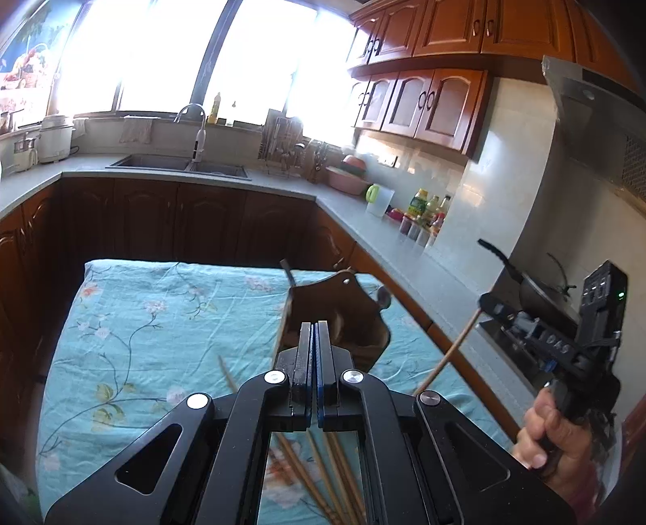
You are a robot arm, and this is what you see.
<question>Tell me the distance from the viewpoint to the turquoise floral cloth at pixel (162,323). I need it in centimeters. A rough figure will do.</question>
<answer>37 cm.</answer>
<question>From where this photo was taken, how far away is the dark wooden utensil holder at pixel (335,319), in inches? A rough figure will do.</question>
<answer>13 in.</answer>
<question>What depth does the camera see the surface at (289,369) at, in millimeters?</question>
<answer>98 mm.</answer>
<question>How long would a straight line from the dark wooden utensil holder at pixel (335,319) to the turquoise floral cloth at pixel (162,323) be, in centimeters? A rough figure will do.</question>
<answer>29 cm.</answer>
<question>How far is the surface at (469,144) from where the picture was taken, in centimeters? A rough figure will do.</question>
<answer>73 cm.</answer>
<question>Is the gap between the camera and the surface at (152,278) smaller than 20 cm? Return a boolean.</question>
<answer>False</answer>
